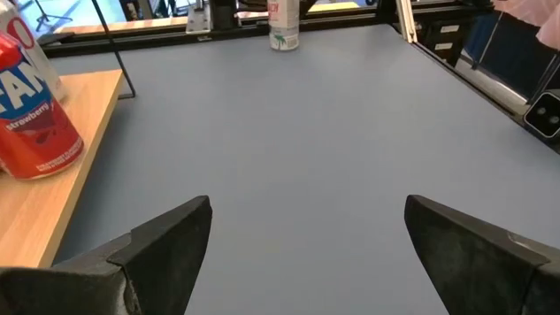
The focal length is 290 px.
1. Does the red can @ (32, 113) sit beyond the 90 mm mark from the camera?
Yep.
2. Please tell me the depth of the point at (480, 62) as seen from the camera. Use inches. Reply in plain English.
The distance between the lens and the point at (480, 62) is 96.6 in.
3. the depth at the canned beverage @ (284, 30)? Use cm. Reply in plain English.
The z-distance from the camera to the canned beverage @ (284, 30) is 59.2 cm.
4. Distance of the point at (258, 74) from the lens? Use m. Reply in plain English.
Looking through the camera, the point at (258, 74) is about 0.557 m away.
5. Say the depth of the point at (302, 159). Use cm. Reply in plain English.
The distance from the camera to the point at (302, 159) is 37.2 cm.
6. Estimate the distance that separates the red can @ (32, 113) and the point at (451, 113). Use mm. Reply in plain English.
In the real scene, the red can @ (32, 113) and the point at (451, 113) are separated by 526 mm, point to point.
